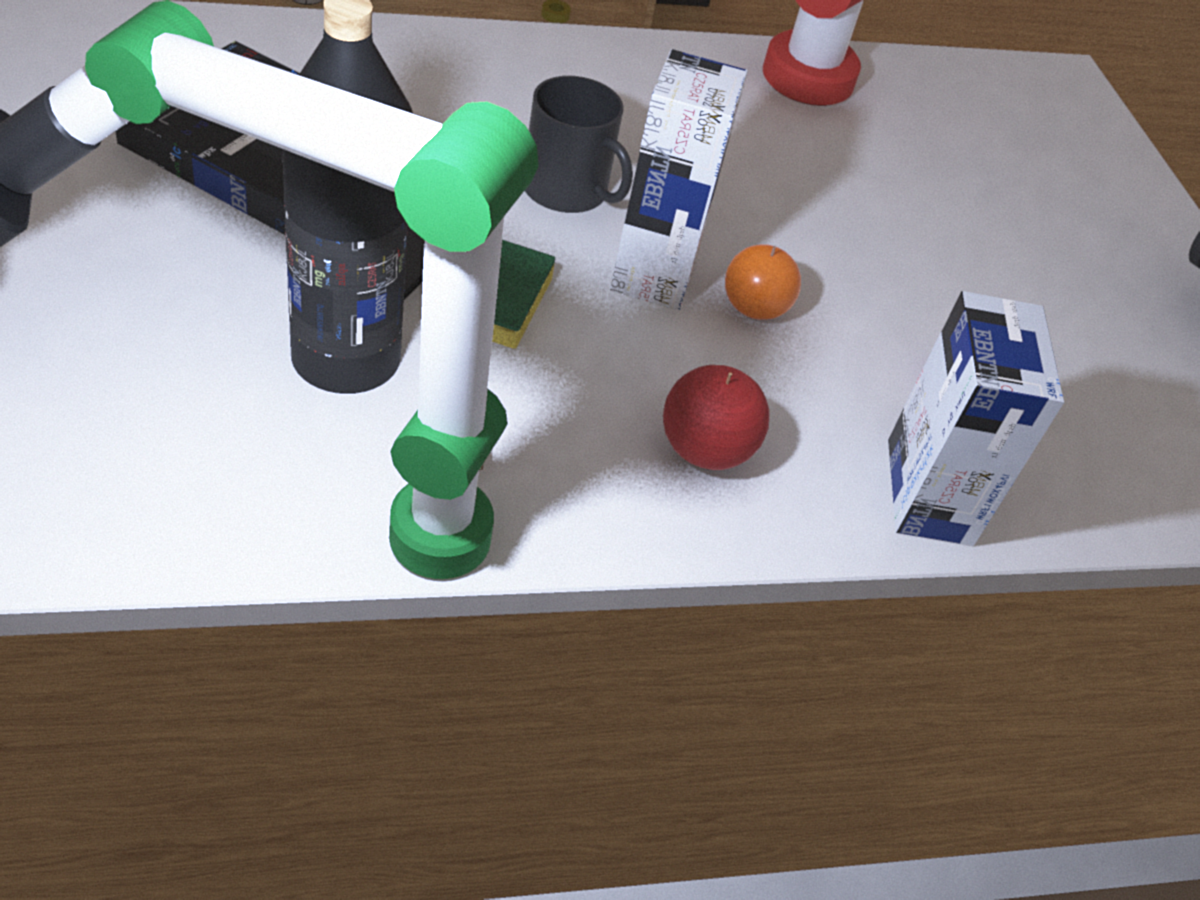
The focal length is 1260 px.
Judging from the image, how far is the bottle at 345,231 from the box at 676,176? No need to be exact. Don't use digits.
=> twenty-nine centimetres
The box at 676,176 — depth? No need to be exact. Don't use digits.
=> one hundred two centimetres
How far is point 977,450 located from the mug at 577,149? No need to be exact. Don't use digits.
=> forty-six centimetres
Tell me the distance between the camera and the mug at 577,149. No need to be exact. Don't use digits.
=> one hundred thirteen centimetres
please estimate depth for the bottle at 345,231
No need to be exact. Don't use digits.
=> eighty-seven centimetres
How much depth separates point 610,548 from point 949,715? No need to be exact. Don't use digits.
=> ninety-seven centimetres
